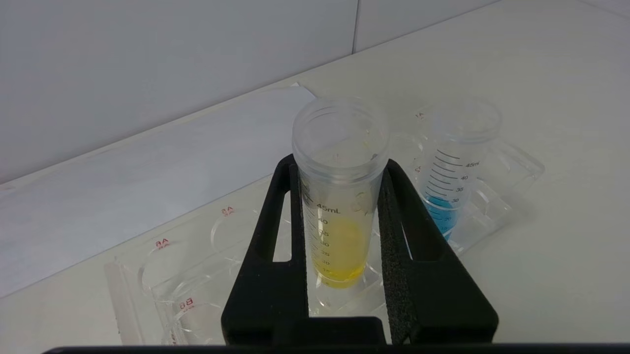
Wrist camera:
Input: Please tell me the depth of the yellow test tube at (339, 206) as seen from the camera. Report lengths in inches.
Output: 4.4 in.
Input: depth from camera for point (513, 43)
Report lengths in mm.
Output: 419 mm.
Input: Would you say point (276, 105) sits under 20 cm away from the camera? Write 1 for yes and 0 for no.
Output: 0
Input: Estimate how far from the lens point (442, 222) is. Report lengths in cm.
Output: 18.3 cm.
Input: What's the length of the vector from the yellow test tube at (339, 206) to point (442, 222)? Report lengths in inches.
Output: 3.8 in.
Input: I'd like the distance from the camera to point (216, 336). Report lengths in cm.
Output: 19.6 cm.
